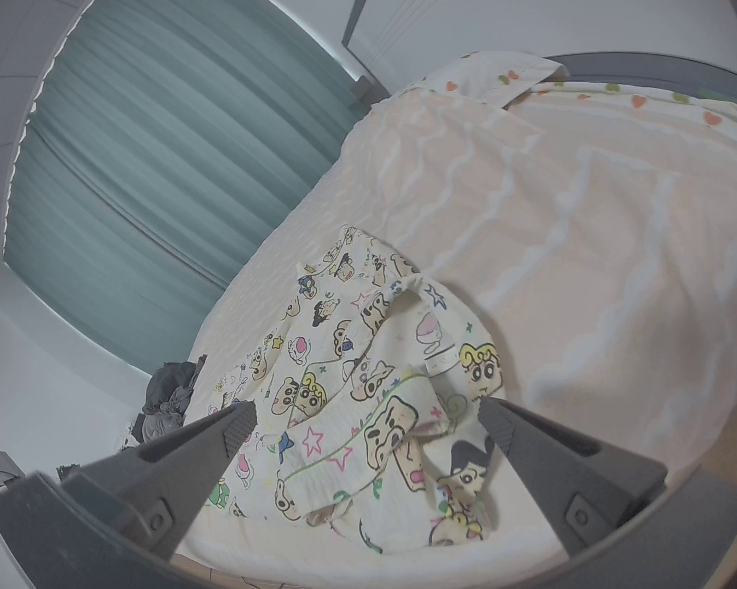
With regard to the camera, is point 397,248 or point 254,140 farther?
point 254,140

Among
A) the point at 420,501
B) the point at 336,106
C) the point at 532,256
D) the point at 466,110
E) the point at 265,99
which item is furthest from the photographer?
the point at 336,106

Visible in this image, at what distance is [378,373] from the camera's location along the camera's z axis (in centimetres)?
19.8

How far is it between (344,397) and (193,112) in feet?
5.95

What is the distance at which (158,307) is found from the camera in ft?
5.25

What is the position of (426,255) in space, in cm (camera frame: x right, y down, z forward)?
(6.5, -4.3, 25.8)

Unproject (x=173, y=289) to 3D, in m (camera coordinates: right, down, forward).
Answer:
(-1.575, -0.026, 1.581)

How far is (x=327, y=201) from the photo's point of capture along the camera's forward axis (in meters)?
0.77

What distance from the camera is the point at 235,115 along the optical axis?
112.4 centimetres

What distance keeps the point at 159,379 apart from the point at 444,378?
3.704ft

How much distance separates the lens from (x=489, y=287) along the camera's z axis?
18.5cm

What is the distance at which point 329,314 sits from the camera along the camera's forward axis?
1.123 ft

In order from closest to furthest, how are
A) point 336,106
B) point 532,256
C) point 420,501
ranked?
point 420,501
point 532,256
point 336,106

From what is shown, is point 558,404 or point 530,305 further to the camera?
point 530,305

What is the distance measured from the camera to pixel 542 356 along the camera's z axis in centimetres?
13.1

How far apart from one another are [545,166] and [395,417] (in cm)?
24.0

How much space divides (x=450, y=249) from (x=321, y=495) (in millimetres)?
248

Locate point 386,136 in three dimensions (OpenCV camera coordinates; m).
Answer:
(0.035, -0.287, 0.384)

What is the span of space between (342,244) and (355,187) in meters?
0.23

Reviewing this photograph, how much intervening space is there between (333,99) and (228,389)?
5.499ft

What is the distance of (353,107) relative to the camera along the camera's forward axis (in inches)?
51.87

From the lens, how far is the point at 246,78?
1.02 m
